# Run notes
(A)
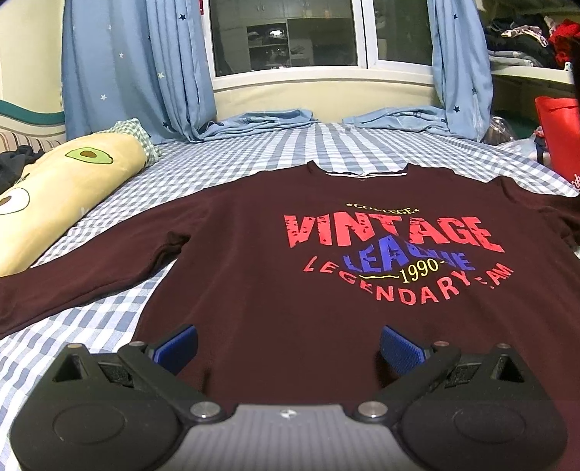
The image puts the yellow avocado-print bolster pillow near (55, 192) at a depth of 18.1 inches.
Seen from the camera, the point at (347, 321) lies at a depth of 7.9 inches.
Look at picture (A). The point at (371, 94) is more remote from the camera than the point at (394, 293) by 41.4 inches.
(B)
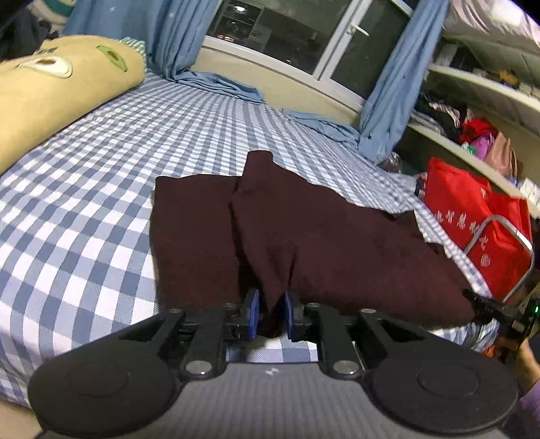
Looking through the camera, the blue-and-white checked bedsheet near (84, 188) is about 9.4 inches away.
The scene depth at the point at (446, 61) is 44.4 inches.
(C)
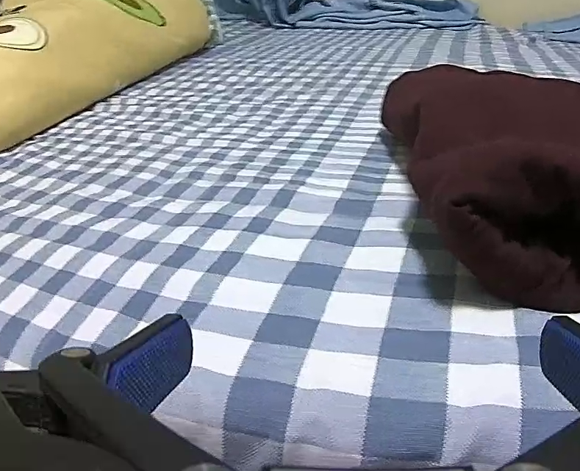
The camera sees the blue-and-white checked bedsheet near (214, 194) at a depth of 16.8 inches.
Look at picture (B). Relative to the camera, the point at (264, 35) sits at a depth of 48.0 inches.
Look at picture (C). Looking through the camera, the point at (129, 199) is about 16.8 inches away.
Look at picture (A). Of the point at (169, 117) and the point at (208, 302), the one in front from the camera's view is the point at (208, 302).
